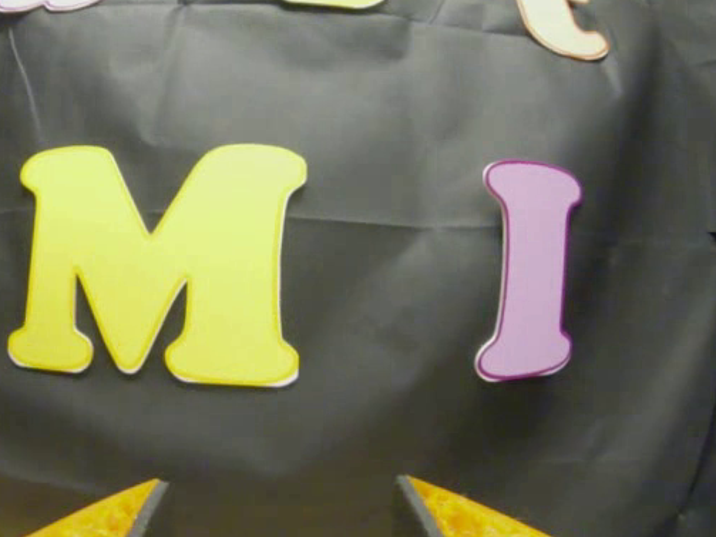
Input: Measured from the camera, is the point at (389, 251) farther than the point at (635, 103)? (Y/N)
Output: N
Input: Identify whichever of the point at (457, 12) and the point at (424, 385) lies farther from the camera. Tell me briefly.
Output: The point at (457, 12) is more distant.
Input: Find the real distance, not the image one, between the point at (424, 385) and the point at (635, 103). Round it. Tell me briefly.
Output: 62cm or so.
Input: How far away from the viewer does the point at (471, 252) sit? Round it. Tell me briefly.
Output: Roughly 54cm.
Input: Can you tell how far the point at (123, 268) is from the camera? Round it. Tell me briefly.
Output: It's about 46cm away.
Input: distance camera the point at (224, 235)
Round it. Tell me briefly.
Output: About 49cm from the camera.
